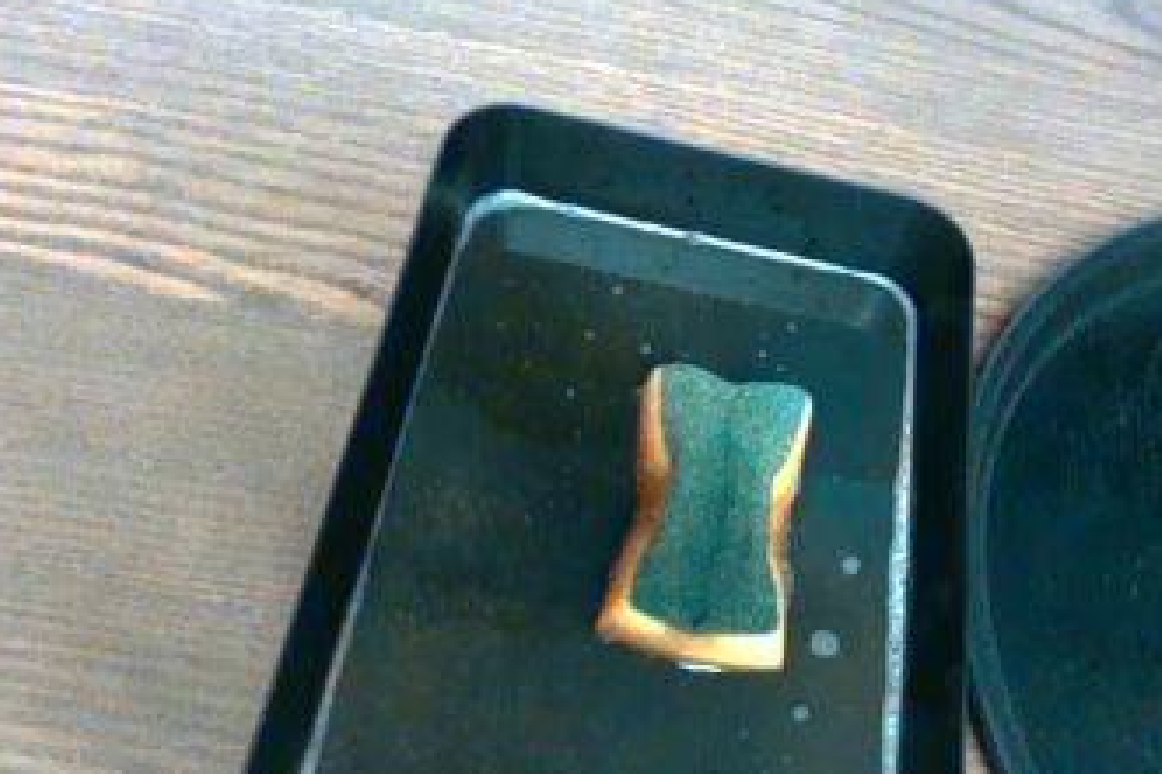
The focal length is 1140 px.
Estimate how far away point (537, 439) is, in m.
0.38
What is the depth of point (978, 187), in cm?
46.8
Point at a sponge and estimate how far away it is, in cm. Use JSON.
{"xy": [698, 586], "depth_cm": 33.4}
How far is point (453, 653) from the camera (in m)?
0.34
